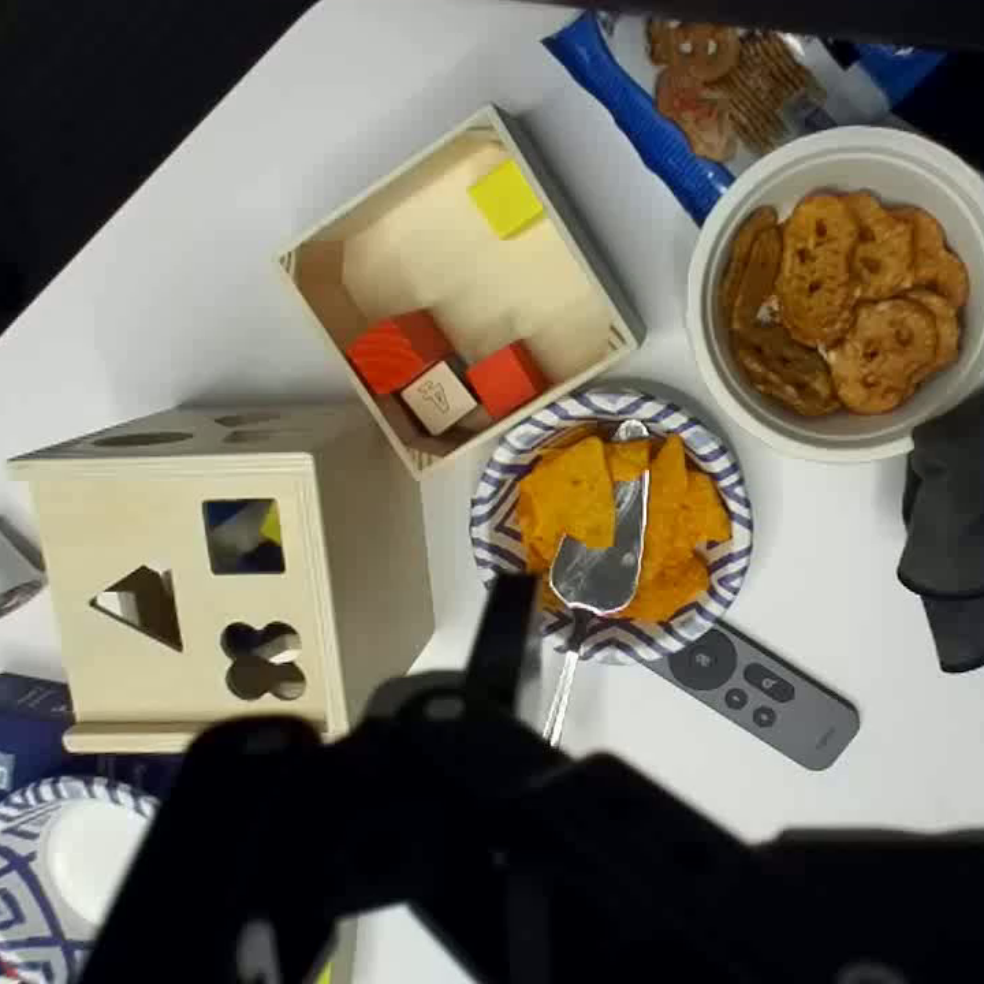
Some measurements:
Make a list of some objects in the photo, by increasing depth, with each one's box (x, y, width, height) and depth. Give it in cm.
1. wooden shape sorter box: [11, 405, 422, 348], 45.5 cm
2. blue cookie package: [544, 12, 399, 211], 48.3 cm
3. brown cookie: [903, 290, 58, 94], 48.4 cm
4. brown cookie: [846, 191, 67, 110], 48.7 cm
5. brown cookie: [891, 205, 79, 105], 48.9 cm
6. brown cookie: [823, 298, 113, 116], 49.4 cm
7. brown cookie: [778, 194, 80, 152], 49.5 cm
8. red wooden block: [346, 309, 106, 86], 49.6 cm
9. brown cookie: [730, 226, 110, 189], 50.6 cm
10. red wooden block: [466, 340, 82, 80], 51.7 cm
11. orange tortilla chip: [607, 440, 44, 42], 51.9 cm
12. orange tortilla chip: [686, 472, 45, 72], 52.6 cm
13. orange tortilla chip: [519, 435, 96, 114], 53.4 cm
14. metal spoon: [543, 421, 106, 324], 54.7 cm
15. patterned paper bowl: [470, 388, 283, 275], 54.8 cm
16. gray remote control: [644, 622, 216, 149], 57.5 cm

